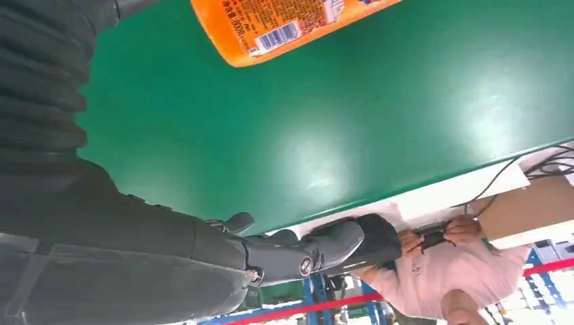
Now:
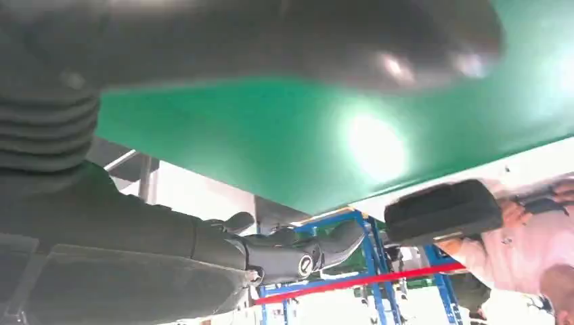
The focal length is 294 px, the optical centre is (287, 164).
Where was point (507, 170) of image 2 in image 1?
[399, 206]
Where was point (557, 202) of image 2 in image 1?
[447, 235]
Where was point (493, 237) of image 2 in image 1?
[404, 265]
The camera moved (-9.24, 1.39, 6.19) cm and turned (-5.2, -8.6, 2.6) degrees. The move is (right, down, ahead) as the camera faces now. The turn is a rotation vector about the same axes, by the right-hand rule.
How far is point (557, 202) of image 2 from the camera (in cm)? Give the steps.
In image 1: (447, 235)
Lens distortion: small
Without the rotation = (447, 235) rotated by (5.2, 8.6, -2.6) degrees = (509, 204)
Disparity in x = 509 − 557 = -48 px
Pixels from centre = 509 − 287 = 222 px
Depth = (focal length × move right − pixels from centre × move ahead) ÷ disparity = (294 × (-9.24) − 222 × 6.19) ÷ (-48) = (-2716.56 − 1374.18) ÷ (-48) = -4090.74 ÷ (-48) = 85.2 cm
